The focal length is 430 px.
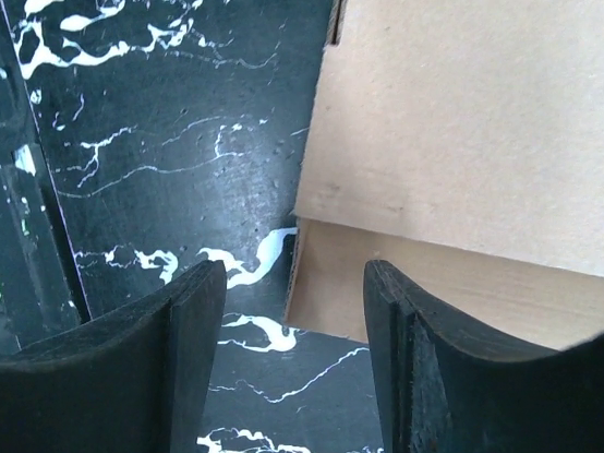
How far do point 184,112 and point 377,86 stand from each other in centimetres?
11.2

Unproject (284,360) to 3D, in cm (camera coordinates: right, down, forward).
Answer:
(-1.0, 7.1, 23.0)

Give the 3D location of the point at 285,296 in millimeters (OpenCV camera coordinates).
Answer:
(-9, 36, 225)

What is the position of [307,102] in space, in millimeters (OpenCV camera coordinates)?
(3, -61, 209)

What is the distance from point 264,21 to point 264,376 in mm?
181

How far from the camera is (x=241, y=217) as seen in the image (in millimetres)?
221

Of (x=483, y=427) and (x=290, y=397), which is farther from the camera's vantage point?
(x=290, y=397)

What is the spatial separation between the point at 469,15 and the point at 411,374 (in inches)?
4.55

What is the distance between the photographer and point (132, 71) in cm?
21.5

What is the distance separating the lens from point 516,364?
45 mm

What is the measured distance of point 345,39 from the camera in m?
0.143

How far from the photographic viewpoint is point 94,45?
0.216 metres

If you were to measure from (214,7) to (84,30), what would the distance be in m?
0.067

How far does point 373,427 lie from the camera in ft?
0.756

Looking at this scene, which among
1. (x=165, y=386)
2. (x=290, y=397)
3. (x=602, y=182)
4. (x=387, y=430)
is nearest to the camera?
(x=165, y=386)

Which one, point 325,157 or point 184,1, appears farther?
point 184,1

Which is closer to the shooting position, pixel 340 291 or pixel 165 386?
pixel 165 386

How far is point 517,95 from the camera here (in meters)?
0.139

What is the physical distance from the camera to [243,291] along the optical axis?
0.743 feet

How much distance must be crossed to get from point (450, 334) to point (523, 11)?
11.5cm

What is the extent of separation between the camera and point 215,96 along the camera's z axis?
21.3cm

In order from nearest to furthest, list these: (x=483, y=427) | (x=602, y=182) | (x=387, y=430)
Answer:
(x=483, y=427) → (x=387, y=430) → (x=602, y=182)

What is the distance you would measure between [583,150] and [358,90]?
79 mm
